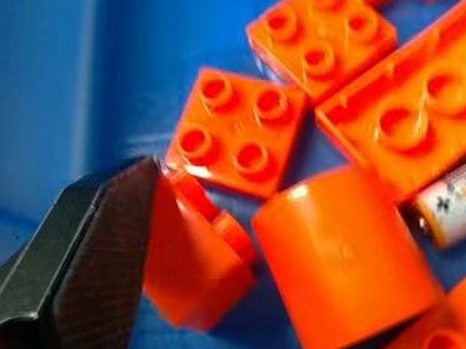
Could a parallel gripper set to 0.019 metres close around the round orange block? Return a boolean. False
